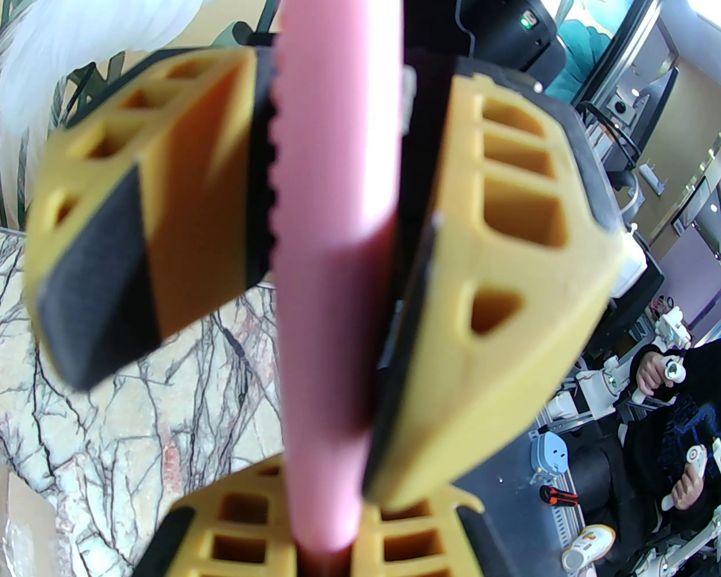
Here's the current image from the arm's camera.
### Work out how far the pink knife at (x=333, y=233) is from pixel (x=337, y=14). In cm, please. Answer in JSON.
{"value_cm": 2.2}

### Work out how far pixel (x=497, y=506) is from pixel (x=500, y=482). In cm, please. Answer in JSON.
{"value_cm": 5.1}

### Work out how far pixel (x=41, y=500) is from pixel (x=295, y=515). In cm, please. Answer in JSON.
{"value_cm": 35.3}

